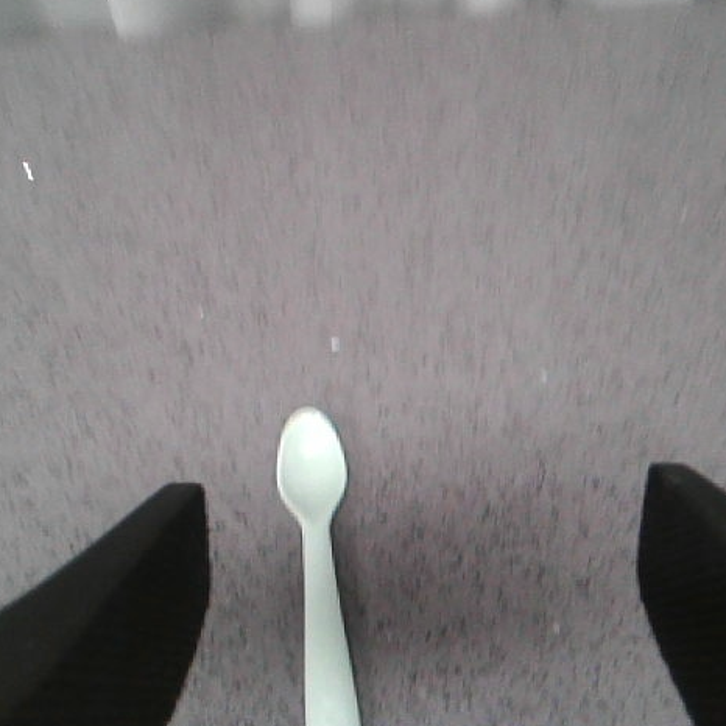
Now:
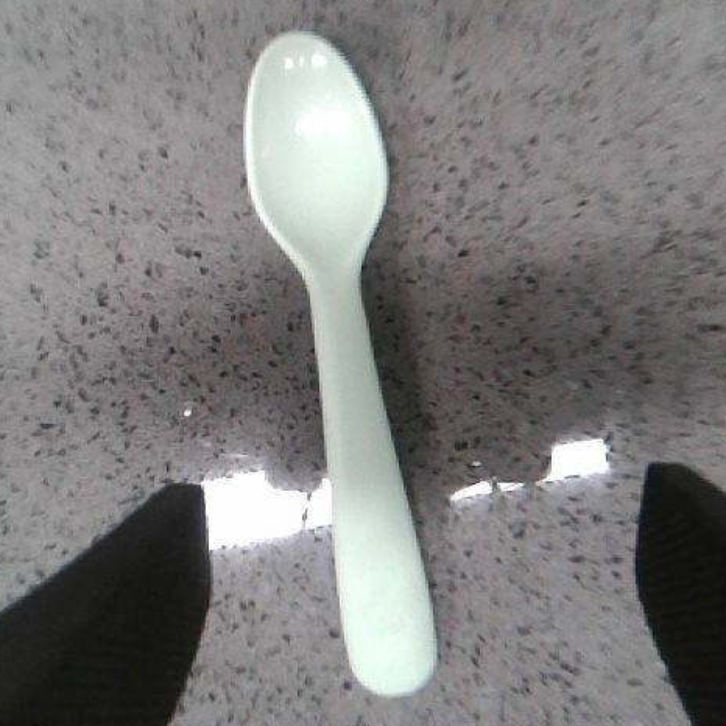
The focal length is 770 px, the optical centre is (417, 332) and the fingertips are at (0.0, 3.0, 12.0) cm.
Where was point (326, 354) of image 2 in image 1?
[309, 563]
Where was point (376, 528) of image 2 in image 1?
[329, 667]
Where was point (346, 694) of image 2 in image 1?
out of view
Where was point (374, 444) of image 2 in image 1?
[330, 615]
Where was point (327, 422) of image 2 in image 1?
[306, 604]
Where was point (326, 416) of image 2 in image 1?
[306, 601]
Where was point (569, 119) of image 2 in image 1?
[438, 452]
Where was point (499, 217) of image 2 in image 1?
[403, 497]
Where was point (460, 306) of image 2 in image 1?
[381, 544]
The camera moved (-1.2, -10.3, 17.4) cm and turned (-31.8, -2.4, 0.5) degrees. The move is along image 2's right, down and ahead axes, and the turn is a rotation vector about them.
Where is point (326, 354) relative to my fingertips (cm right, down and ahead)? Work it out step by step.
Match in image 1: (309, 563)
Lens distortion: small
With the camera's turn undone = (309, 563) rotated by (31.8, 2.4, -0.5) degrees = (343, 125)
Parallax in y = 125 - 354 = -229 px
Pixels from centre = 125 - 332 = -207 px
Depth = (focal length * move down - pixels from centre * move ahead) / parallax = (770 * (-10.3) - (-207) * 17.4) / (-229) = (-7931 - (-3601.8)) / (-229) = -4329.2 / (-229) = 18.9 cm
Right of the camera = (x - centre x) * depth / focal length = (326 - 417) * 18.9 / 770 = -2.2 cm
Down from the camera = (y - centre y) * depth / focal length = (354 - 332) * 18.9 / 770 = 0.5 cm
Offset = (right, down, depth) - fingertips = (-2.2, 0.5, 18.9) - (0.0, 3.0, 12.0) = (-2.2, -2.5, 6.9) cm
If I closed now, would that point be between the fingertips? no
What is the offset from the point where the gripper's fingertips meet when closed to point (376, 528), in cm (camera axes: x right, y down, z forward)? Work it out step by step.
Match in image 1: (329, 667)
Lens distortion: small
With the camera's turn undone = (329, 667) rotated by (31.8, 2.4, -0.5) degrees = (368, 220)
Parallax in y = 220 - 528 = -308 px
Pixels from centre = 220 - 332 = -112 px
Depth = (focal length * move down - pixels from centre * move ahead) / parallax = (770 * (-10.3) - (-112) * 17.4) / (-308) = (-7931 - (-1948.8)) / (-308) = -5982.2 / (-308) = 19.4 cm
Right of the camera = (x - centre x) * depth / focal length = (376 - 417) * 19.4 / 770 = -1.0 cm
Down from the camera = (y - centre y) * depth / focal length = (528 - 332) * 19.4 / 770 = 4.9 cm
Offset = (right, down, depth) - fingertips = (-1.0, 4.9, 19.4) - (0.0, 3.0, 12.0) = (-1.0, 1.9, 7.4) cm
If I closed now, would that point be between the fingertips? no
